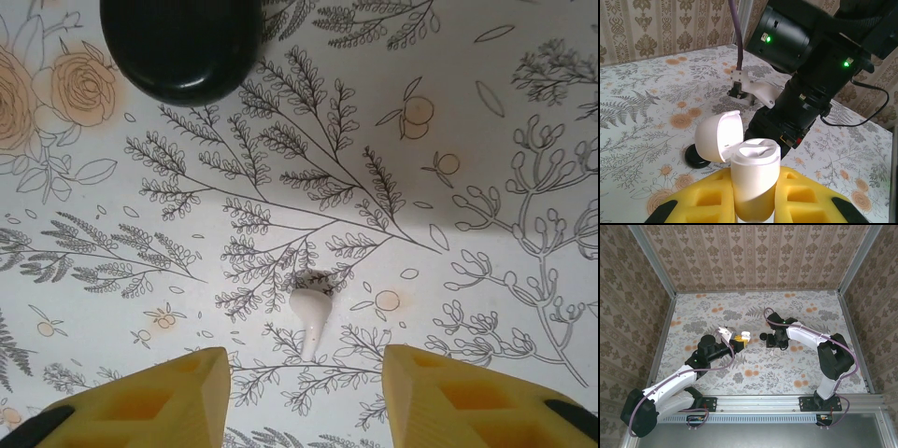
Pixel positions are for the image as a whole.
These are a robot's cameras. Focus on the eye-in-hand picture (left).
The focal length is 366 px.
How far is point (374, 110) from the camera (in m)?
0.120
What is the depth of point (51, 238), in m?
0.157
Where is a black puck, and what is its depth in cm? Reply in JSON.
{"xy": [182, 47], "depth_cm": 10.6}
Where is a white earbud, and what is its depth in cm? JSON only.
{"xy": [311, 313], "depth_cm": 14.2}
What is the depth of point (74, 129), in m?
0.140
